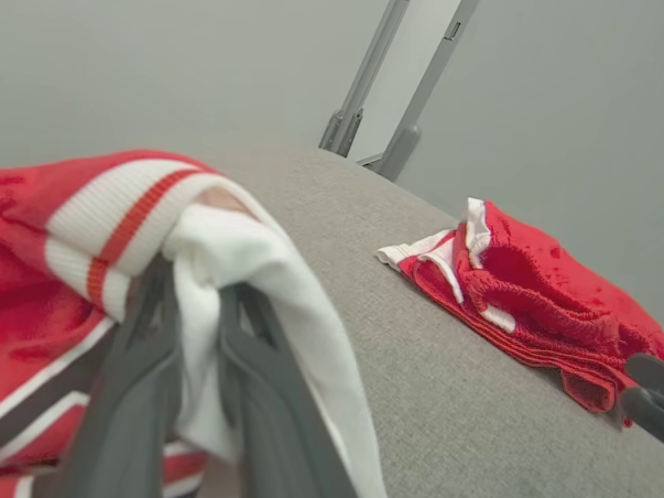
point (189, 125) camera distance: 78.3cm
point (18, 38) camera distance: 50.3cm
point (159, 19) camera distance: 63.5cm
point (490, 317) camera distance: 35.8cm
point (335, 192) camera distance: 44.1cm
